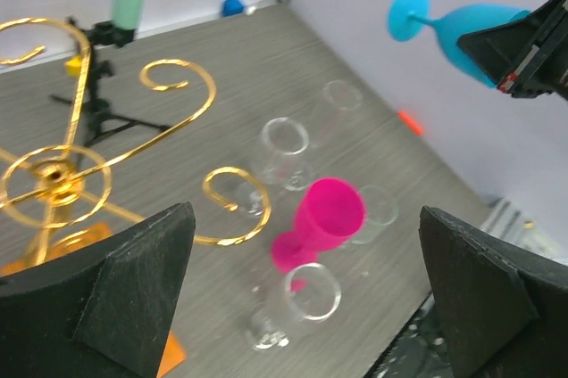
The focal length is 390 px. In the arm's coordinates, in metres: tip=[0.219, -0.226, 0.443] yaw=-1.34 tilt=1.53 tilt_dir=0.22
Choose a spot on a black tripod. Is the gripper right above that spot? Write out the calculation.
Black tripod: pixel (103, 35)
Where the gripper would land: below the image
Error right in the image ≈ -0.184 m
Error up in the image ≈ 0.324 m
Image right, in the arm's axes = (cos(yaw), sin(yaw)) = (cos(-1.34), sin(-1.34)) = (0.229, -0.973)
Image up, in the arm's axes = (-sin(yaw), cos(yaw)) = (0.973, 0.229)
Move = error right · image right + error up · image up = -0.184 · (0.229, -0.973) + 0.324 · (0.973, 0.229) = (0.273, 0.253) m
New position = tip + move = (0.219, -0.226) + (0.273, 0.253) = (0.492, 0.027) m
Distance to move = √(0.273² + 0.253²) = 0.372 m
Lined up (within 0.02 m)? 0.372 ≥ 0.02, so no
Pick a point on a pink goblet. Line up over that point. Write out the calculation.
Pink goblet: pixel (329, 217)
Where the gripper would land: below the image
Error right in the image ≈ 0.142 m
Error up in the image ≈ 0.196 m
Image right, in the arm's axes = (cos(yaw), sin(yaw)) = (cos(-1.34), sin(-1.34)) = (0.229, -0.973)
Image up, in the arm's axes = (-sin(yaw), cos(yaw)) = (0.973, 0.229)
Move = error right · image right + error up · image up = 0.142 · (0.229, -0.973) + 0.196 · (0.973, 0.229) = (0.223, -0.093) m
New position = tip + move = (0.219, -0.226) + (0.223, -0.093) = (0.442, -0.319) m
Distance to move = √(0.223² + (-0.093)²) = 0.242 m
Lined up to begin with (within 0.02 m)? 0.242 ≥ 0.02, so no
